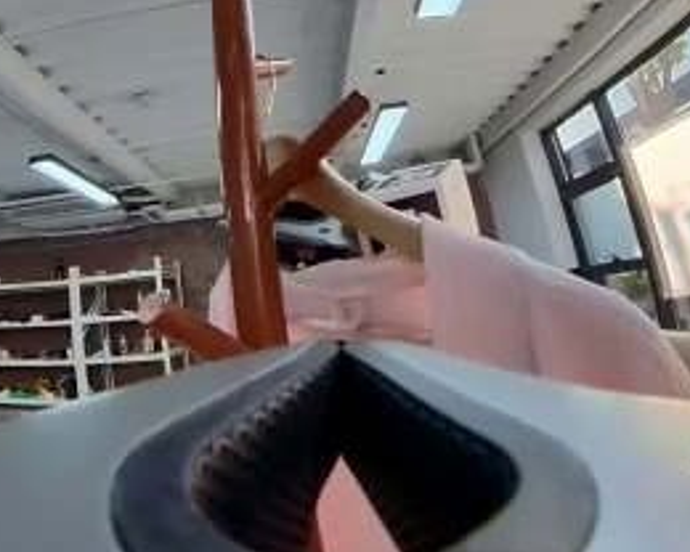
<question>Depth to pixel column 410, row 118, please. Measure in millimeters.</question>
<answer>3687 mm</answer>
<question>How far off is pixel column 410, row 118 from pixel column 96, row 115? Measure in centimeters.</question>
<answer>280.4 cm</answer>
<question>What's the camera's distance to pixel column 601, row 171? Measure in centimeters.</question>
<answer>322.0 cm</answer>
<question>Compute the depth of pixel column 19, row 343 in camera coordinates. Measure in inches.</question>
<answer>156.1 in</answer>
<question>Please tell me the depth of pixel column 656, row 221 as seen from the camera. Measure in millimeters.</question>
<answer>2825 mm</answer>
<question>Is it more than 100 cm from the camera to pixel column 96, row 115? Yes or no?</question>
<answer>yes</answer>
